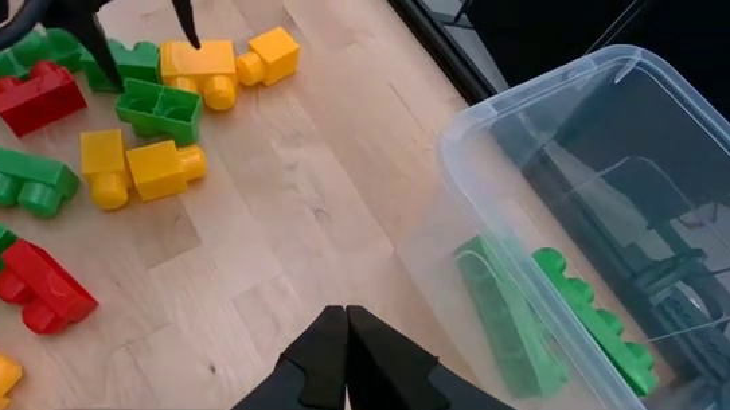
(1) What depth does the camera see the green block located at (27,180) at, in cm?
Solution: 32.1 cm
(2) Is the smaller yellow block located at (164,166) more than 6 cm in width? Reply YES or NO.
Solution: NO
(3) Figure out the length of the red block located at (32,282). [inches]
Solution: 2.6 in
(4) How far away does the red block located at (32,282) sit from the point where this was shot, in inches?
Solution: 11.5 in
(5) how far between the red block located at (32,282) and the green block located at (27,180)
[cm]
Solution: 8.3 cm
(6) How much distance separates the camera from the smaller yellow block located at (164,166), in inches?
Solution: 13.2 in
